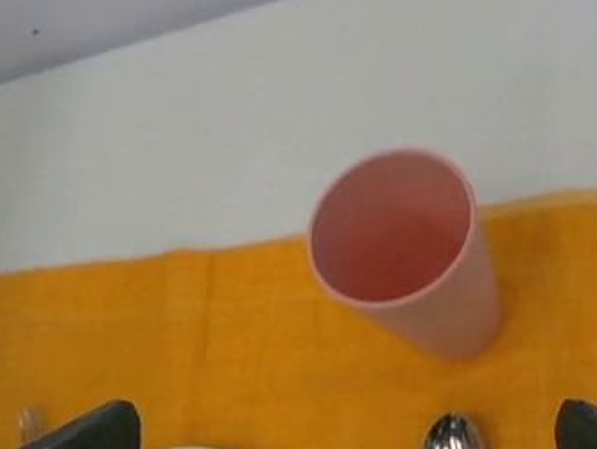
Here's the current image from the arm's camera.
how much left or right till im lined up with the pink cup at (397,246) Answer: Roughly 2.4 centimeters right.
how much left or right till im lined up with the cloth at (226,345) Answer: Roughly 9.5 centimeters left.
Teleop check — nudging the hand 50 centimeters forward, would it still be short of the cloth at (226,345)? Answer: No
